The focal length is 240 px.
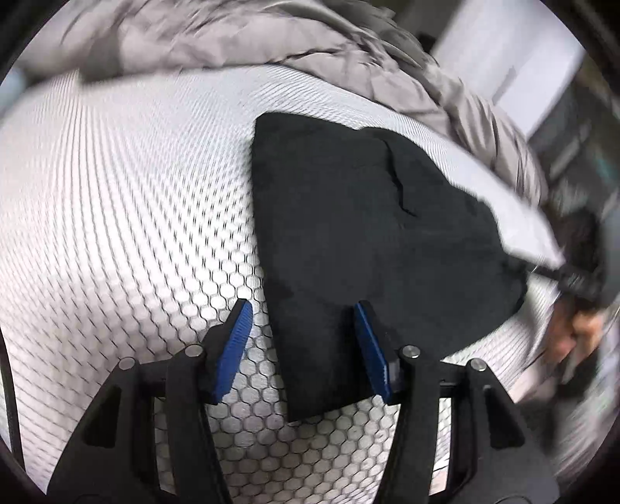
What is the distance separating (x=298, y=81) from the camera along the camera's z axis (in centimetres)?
44.0

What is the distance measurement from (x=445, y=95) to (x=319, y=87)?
1.402ft

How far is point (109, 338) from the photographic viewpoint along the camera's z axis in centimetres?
8.7

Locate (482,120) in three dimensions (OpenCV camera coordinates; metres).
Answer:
(0.573, -0.418, 0.519)

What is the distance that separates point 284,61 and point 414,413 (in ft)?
2.27

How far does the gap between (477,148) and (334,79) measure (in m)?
0.50

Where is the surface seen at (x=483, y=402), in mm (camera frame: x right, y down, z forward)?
(55, 46, 46)

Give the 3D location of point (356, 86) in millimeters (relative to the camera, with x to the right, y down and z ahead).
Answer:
(142, -438, 520)

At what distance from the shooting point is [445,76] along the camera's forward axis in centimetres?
51.3

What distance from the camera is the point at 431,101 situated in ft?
1.83

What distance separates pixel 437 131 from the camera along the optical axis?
0.60 metres

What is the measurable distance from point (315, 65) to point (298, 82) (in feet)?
0.45

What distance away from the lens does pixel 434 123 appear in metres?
0.58

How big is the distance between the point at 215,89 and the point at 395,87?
0.50 m

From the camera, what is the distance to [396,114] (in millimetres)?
543

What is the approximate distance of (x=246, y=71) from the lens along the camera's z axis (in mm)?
403

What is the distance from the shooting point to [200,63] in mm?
367
